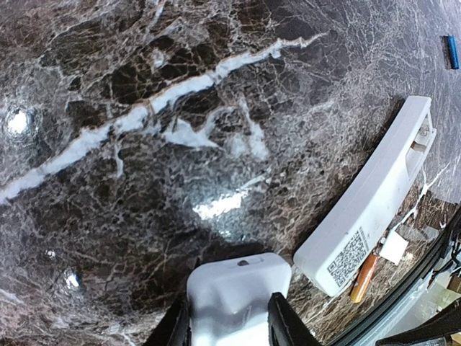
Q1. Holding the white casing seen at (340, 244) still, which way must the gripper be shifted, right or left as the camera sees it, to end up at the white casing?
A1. right

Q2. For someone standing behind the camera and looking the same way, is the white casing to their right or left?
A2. right

